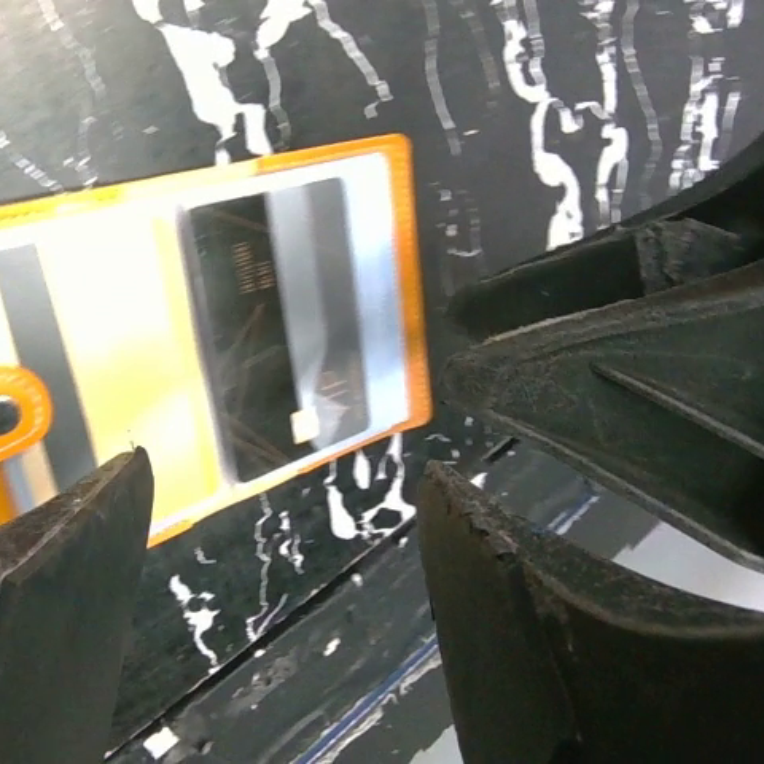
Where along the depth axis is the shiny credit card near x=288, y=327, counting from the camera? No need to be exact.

0.21 m

